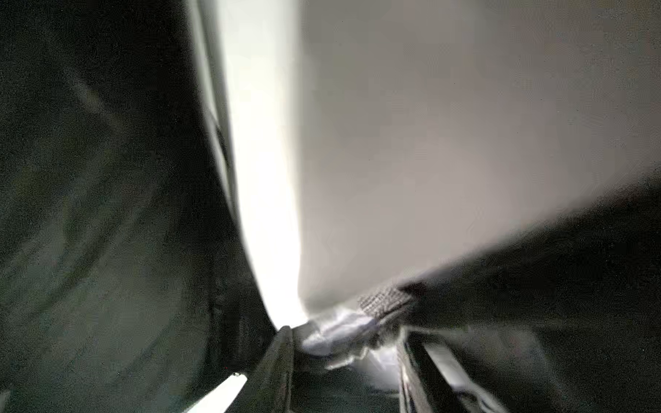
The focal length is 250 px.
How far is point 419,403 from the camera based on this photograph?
0.216ft

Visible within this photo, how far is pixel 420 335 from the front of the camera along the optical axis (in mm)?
94

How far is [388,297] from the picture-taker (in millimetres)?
105

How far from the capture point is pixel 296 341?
0.455 feet

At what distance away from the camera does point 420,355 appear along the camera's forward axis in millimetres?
78

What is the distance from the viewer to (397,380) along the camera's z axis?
122 millimetres

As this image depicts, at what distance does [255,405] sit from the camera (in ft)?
0.22

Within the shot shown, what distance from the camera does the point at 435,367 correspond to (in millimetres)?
72
